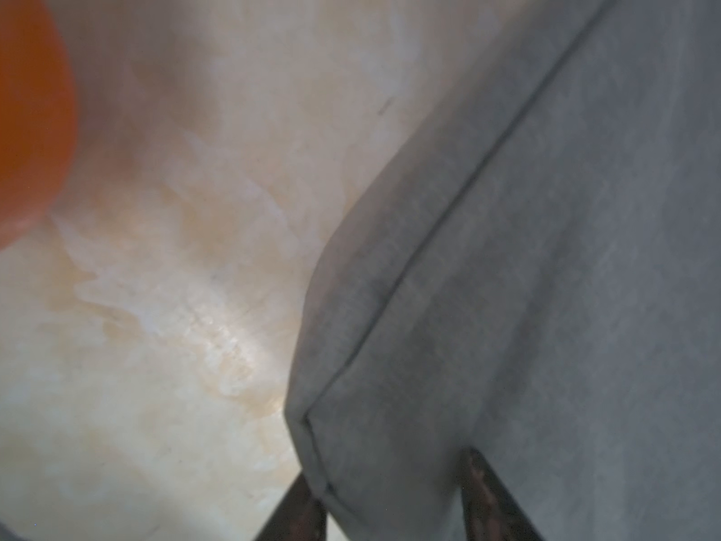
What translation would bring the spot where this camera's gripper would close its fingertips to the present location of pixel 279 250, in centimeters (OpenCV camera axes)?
(-3.9, -5.9, 3.2)

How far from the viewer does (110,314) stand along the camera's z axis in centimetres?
12.0

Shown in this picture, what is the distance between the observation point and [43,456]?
123 millimetres

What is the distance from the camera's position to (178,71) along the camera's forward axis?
0.113 metres

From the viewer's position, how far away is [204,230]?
0.396ft

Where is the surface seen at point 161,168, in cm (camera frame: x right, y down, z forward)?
(-7.2, -3.5, 11.6)

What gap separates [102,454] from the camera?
0.126 meters

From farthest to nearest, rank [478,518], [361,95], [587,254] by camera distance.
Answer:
[361,95] → [587,254] → [478,518]

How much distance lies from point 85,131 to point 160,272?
0.050 metres

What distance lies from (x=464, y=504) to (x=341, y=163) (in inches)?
4.61

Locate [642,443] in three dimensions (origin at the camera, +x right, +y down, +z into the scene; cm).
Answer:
(12.1, 7.0, 12.0)

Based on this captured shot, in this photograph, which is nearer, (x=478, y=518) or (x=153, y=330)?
(x=478, y=518)

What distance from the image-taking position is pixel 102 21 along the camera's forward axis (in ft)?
0.353

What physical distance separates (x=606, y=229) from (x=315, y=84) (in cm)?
11.8

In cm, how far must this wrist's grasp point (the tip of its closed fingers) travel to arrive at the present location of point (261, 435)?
6.6

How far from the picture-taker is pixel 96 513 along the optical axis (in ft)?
0.422

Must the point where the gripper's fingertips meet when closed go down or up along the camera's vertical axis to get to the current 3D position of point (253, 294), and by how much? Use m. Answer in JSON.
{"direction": "up", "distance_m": 0.042}

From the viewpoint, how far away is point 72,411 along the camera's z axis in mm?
123

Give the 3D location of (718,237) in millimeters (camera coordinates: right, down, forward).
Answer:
(141, -12, 110)

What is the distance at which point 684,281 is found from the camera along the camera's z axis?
0.366 ft

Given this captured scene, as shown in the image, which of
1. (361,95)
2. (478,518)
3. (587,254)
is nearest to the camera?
(478,518)

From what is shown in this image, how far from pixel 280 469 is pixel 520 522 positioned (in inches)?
4.32

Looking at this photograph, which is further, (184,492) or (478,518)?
(184,492)

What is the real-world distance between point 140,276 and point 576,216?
6.28 inches

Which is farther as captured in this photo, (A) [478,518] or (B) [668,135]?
(B) [668,135]

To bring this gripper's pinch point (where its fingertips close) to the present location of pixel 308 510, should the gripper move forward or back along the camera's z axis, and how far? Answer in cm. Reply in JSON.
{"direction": "back", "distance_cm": 2.5}

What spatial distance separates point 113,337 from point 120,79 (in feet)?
0.285
